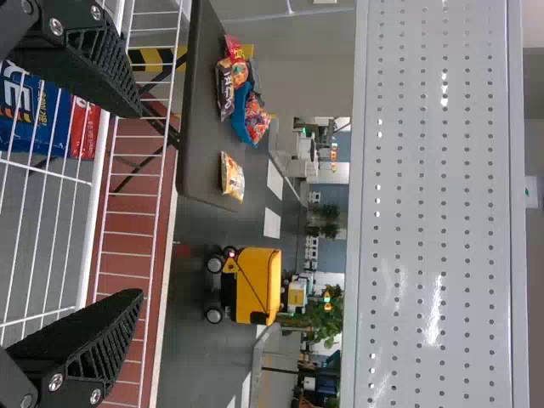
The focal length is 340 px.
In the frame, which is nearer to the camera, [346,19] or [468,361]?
[468,361]

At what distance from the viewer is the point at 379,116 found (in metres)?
0.400

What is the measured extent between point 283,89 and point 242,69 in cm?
58.3

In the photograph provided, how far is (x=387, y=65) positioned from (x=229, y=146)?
1.224 m

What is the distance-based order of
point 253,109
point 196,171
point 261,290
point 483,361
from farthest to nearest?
point 261,290, point 253,109, point 196,171, point 483,361

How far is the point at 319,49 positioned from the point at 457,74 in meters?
1.418

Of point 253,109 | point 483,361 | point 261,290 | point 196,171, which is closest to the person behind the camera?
point 483,361

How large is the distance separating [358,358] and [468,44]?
386 mm

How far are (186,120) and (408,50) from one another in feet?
2.918

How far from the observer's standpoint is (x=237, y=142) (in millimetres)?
1690

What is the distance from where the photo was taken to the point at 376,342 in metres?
0.367

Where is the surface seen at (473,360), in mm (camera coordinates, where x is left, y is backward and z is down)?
(-207, -348, 167)

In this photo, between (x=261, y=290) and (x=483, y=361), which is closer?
(x=483, y=361)

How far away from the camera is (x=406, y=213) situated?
0.379m

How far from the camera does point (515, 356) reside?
1.123 feet

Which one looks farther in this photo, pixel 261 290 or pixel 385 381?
pixel 261 290

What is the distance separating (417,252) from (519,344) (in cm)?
13.4

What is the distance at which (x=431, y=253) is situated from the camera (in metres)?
0.369

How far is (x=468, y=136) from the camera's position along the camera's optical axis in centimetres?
37.8

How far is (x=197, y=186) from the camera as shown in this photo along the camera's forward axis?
1243 mm

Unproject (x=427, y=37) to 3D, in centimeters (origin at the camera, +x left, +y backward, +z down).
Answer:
(-18.3, -40.2, -19.9)

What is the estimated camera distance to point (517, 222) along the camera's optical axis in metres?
0.358

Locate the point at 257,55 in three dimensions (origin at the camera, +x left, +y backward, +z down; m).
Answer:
(0.097, -1.732, -0.761)
